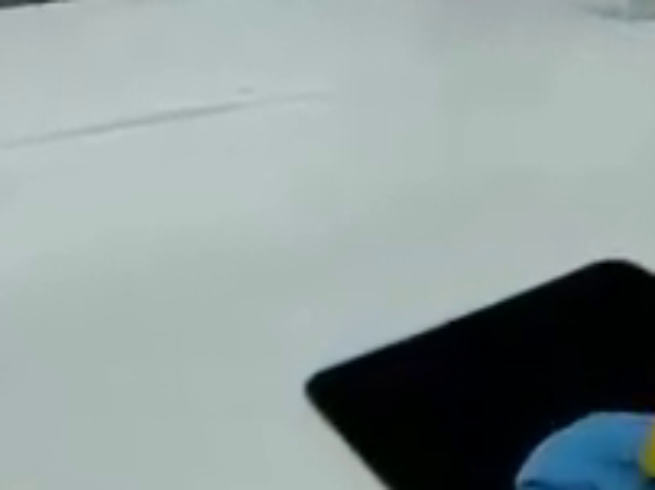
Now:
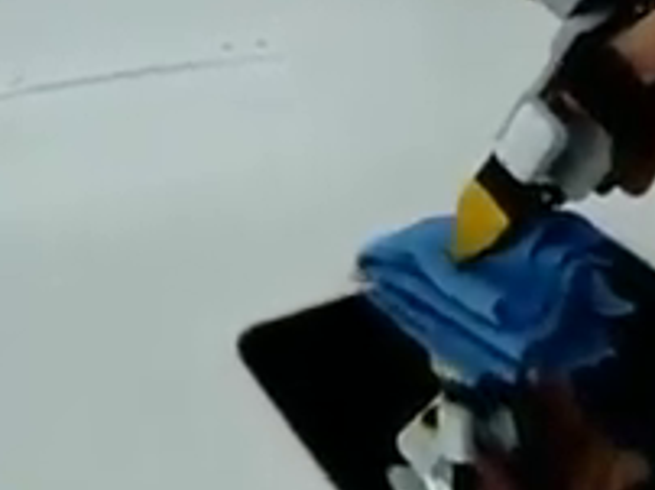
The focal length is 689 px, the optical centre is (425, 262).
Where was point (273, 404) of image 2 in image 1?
[348, 443]
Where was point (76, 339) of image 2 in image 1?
[138, 389]
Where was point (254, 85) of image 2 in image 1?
[278, 128]
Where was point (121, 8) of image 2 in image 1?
[132, 52]
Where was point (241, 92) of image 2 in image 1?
[267, 135]
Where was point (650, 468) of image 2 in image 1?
out of view
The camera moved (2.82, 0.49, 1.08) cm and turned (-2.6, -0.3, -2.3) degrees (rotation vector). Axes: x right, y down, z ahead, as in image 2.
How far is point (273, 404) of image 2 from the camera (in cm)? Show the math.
Same point in image 1: (348, 443)
Lens distortion: small
With the camera's turn undone = (348, 443) rotated by (2.6, 0.3, 2.3) degrees = (346, 407)
Disparity in x = 346 - 273 = 73 px
Pixels from centre = 346 - 425 = -79 px
Depth = (focal length * move right - pixels from centre * move ahead) / disparity = (689 * 2.82 - (-79) * 1.08) / 73 = (1942.98 - (-85.32)) / 73 = 2028.3 / 73 = 27.8 cm
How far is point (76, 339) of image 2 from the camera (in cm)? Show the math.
Same point in image 1: (138, 389)
Lens distortion: too large to triangulate
Depth by eye ~ 28.7 cm
